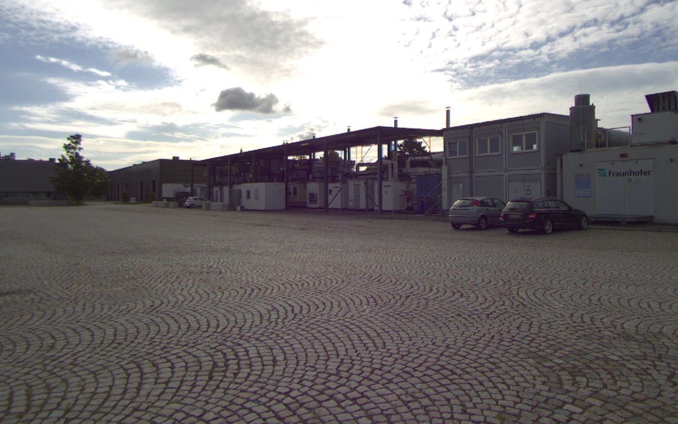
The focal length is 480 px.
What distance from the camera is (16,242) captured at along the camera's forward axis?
1403cm

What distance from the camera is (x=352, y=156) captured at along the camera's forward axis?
5426 centimetres

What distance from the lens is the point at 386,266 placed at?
869 cm

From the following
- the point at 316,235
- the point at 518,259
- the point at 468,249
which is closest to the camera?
the point at 518,259

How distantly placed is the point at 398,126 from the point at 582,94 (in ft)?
60.9

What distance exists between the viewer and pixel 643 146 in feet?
73.6

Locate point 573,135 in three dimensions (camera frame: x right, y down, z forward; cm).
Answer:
(1253, -392, 2530)

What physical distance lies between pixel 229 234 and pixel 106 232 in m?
4.84

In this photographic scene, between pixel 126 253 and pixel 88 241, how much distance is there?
405 cm

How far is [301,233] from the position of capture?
59.1ft

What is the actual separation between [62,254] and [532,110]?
24285mm

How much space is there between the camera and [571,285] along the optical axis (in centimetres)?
723

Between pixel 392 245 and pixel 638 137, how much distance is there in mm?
16791

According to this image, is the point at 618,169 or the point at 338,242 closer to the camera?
the point at 338,242

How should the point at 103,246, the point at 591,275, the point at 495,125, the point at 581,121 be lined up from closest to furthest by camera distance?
the point at 591,275 < the point at 103,246 < the point at 581,121 < the point at 495,125

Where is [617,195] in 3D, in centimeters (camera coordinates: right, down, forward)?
(1367, -77, 2342)

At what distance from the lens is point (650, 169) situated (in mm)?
22194

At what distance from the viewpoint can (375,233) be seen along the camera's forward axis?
17.8m

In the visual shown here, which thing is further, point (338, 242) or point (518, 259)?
point (338, 242)

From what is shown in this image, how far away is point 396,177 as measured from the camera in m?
41.1

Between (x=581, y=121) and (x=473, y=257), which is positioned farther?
(x=581, y=121)

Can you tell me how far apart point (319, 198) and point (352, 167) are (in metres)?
4.74

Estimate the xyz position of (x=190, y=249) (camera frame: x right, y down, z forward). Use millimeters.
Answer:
(-3725, 892, 11956)
